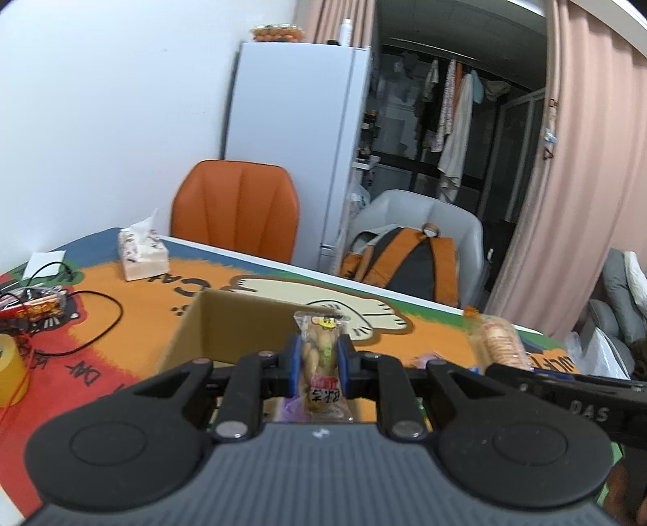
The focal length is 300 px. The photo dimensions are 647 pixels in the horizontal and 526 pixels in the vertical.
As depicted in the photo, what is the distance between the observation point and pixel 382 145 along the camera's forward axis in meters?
3.102

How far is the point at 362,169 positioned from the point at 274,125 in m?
0.926

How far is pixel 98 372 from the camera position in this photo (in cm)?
27.7

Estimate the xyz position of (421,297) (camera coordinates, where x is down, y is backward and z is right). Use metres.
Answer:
(0.077, -0.816, 0.285)

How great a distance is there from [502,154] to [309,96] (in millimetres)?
2529

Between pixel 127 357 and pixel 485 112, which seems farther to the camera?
pixel 485 112

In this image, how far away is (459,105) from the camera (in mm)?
2100

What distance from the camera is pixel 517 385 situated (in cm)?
14.0

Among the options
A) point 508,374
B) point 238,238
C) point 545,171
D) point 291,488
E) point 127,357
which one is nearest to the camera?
point 291,488

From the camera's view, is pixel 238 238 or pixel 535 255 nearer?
pixel 238 238

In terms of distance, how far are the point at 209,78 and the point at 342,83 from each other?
20.23 inches

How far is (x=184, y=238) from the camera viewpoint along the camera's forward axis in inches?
40.37

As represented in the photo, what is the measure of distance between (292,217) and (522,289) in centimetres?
141.0

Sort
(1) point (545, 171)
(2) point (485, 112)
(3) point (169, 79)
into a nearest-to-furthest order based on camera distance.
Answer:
1. (3) point (169, 79)
2. (1) point (545, 171)
3. (2) point (485, 112)

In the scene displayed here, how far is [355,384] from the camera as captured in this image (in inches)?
3.96

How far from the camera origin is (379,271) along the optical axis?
0.865 m

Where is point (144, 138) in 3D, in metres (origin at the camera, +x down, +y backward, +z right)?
(-0.401, -0.745, -0.539)

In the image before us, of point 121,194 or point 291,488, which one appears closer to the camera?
point 291,488

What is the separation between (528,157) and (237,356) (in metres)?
2.666

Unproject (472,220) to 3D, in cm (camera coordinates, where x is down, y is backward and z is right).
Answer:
(-16.5, -91.1, 50.6)

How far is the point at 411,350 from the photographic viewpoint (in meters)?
0.443

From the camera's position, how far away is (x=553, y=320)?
1.560m

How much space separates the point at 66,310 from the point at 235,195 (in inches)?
32.67
